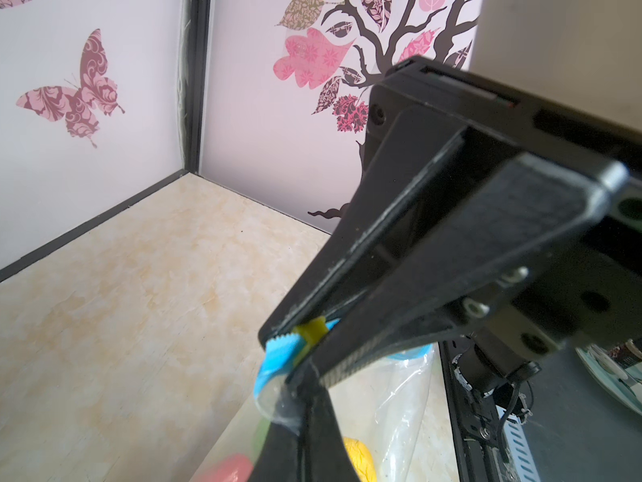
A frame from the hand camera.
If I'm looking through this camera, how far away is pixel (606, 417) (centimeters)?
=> Approximately 57.0 cm
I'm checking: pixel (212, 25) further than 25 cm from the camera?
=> Yes
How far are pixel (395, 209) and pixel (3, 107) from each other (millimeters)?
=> Approximately 555 mm
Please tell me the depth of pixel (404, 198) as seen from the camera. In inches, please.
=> Approximately 2.9 in
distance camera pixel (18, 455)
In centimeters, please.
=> Approximately 25.5 cm
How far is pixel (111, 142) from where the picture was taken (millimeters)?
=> Approximately 513 mm
